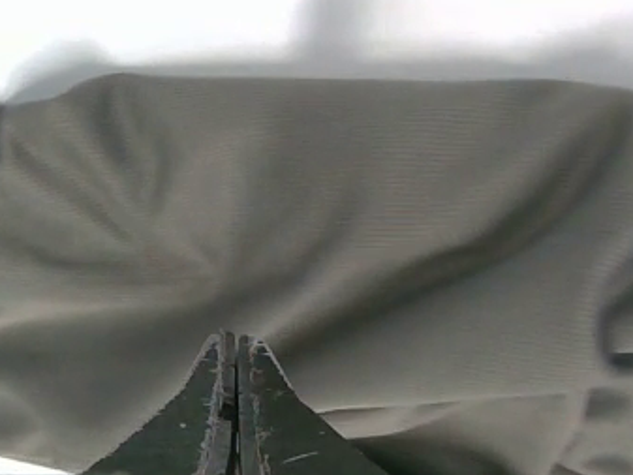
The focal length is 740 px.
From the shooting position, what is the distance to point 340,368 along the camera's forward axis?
198 mm

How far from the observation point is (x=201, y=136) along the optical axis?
0.18m

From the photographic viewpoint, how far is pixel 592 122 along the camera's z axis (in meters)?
0.17

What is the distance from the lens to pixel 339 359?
0.20 metres

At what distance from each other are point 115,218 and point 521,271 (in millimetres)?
105

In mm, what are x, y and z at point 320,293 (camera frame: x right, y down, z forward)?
(1, 15, 193)

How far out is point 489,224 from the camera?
180mm

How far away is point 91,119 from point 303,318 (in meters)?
0.08

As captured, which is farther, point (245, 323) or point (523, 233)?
point (245, 323)

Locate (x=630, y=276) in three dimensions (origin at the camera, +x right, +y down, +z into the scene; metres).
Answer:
(0.074, 0.009, 0.180)

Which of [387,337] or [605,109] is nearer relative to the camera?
[605,109]

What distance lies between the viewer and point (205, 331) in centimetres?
20.8

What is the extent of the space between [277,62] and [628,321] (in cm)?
10.6

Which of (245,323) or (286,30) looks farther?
(245,323)

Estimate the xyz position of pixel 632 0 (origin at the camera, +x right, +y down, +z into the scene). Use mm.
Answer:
(70, -53, 173)

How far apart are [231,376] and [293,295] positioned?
0.08 m

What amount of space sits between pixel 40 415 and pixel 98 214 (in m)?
0.08

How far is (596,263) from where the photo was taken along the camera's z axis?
0.582ft

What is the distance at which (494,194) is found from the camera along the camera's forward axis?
0.579 feet

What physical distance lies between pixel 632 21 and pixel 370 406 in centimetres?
11.4

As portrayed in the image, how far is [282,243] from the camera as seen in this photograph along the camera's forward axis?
0.19 metres
